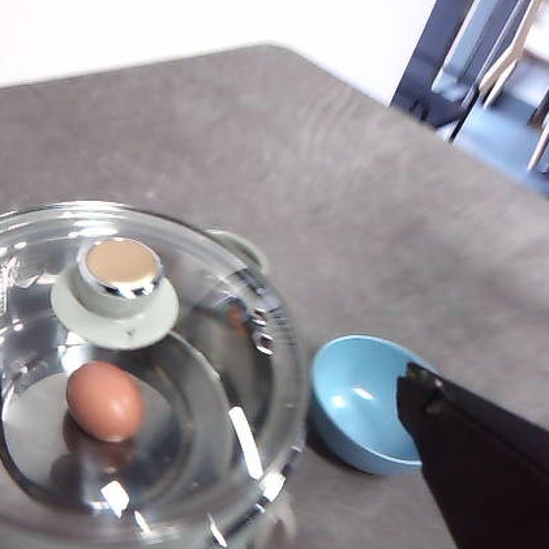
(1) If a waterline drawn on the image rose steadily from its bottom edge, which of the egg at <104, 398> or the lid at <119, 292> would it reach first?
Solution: The egg
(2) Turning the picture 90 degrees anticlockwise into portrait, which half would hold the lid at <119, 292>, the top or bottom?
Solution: Bottom
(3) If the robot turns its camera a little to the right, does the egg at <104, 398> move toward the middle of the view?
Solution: No
